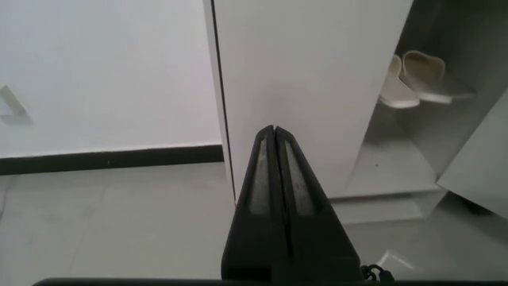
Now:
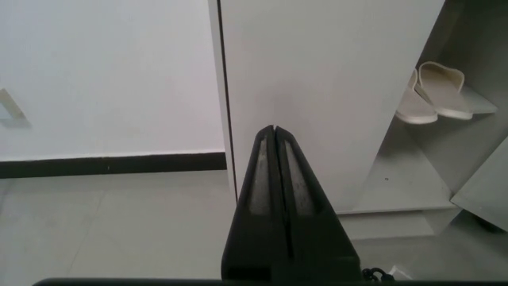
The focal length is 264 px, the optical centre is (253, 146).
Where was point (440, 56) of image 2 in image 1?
[425, 46]
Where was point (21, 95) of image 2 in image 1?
[23, 92]
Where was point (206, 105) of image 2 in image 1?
[203, 98]
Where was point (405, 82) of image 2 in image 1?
[385, 66]
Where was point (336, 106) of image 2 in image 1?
[324, 91]
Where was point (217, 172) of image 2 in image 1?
[214, 164]
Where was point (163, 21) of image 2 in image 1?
[160, 17]
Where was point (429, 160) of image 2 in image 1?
[416, 147]
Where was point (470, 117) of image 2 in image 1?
[449, 101]
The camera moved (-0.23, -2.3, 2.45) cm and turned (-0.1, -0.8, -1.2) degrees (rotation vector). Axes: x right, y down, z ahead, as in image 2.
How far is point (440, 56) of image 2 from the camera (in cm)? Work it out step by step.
Match in image 1: (425, 46)
Lens distortion: small
Without the rotation = (425, 46) rotated by (0.1, 0.8, 1.2) degrees = (433, 48)
Parallax in y = 48 − 56 = -8 px, too small to triangulate
Depth by eye ≈ 54.4 cm
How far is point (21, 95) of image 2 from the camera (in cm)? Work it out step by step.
Match in image 1: (23, 92)
Lens distortion: small
Without the rotation = (23, 92) rotated by (0.1, 0.8, 1.2) degrees = (30, 87)
Parallax in x = 30 − 21 = 9 px, too small to triangulate
Depth by eye ≈ 56.5 cm
